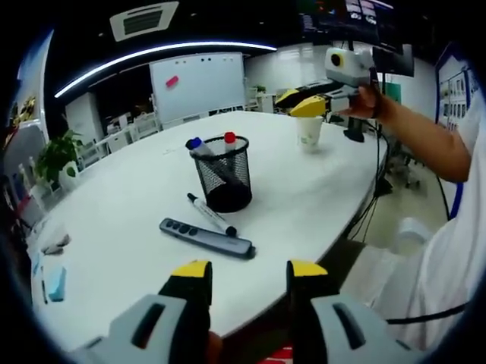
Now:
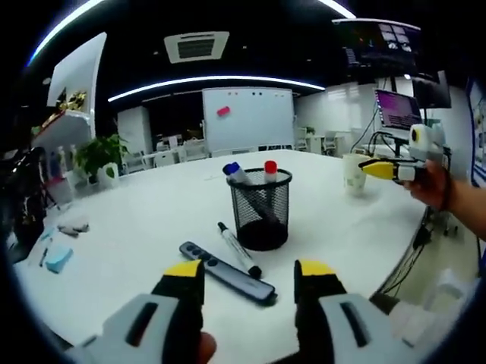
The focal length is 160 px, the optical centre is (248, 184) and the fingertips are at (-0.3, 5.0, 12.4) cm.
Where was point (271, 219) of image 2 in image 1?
[234, 182]
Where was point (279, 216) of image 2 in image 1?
[242, 179]
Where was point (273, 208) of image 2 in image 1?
[236, 173]
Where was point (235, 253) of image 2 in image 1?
[210, 218]
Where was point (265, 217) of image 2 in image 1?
[229, 181]
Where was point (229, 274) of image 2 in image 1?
[210, 238]
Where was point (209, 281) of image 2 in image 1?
[193, 248]
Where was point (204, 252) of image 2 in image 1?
[183, 224]
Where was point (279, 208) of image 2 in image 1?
[240, 172]
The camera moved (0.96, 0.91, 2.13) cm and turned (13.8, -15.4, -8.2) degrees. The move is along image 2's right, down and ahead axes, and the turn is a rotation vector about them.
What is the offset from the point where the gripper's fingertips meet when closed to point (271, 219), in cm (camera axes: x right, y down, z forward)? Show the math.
Match in image 1: (234, 182)
Lens distortion: small
Corrected for the turn = (234, 182) rotated by (-13.8, 15.4, 8.2) degrees = (275, 223)
Shift in x = 275 − 271 = 4 px, too small to triangulate
Depth ≈ 19.6 cm
Right of the camera = (x − centre x) × depth / focal length = (271 − 248) × 19.6 / 160 = 2.8 cm
Down from the camera = (y − centre y) × depth / focal length = (219 − 184) × 19.6 / 160 = 4.3 cm
Offset = (right, down, depth) − fingertips = (2.8, 4.3, 19.6) − (-0.3, 5.0, 12.4) = (3.1, -0.7, 7.2) cm
Between the fingers? no
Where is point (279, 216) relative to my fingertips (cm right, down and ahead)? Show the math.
Match in image 1: (242, 179)
Lens distortion: small
Corrected for the turn = (242, 179) rotated by (-13.8, 15.4, 8.2) degrees = (284, 221)
Shift in x = 284 − 279 = 5 px, too small to triangulate
Depth ≈ 20.0 cm
Right of the camera ≈ 4.0 cm
Down from the camera ≈ 4.1 cm
Offset = (right, down, depth) − fingertips = (4.0, 4.1, 20.0) − (-0.3, 5.0, 12.4) = (4.3, -0.9, 7.6) cm
Between the fingers? no
